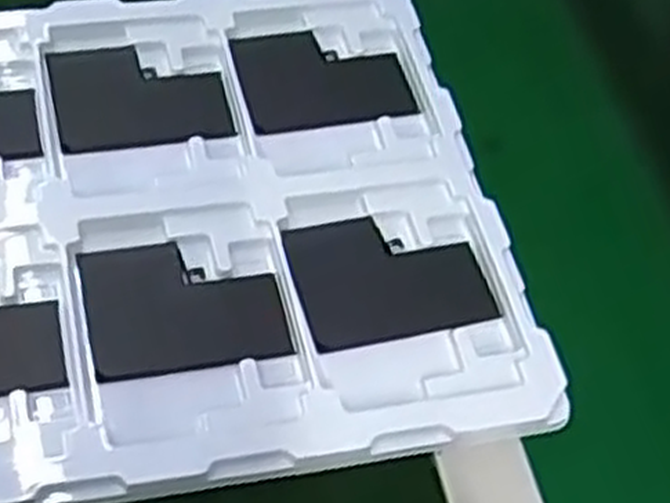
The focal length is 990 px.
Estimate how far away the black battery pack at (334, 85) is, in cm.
53.9
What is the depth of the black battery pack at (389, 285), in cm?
47.3
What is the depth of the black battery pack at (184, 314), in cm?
45.5
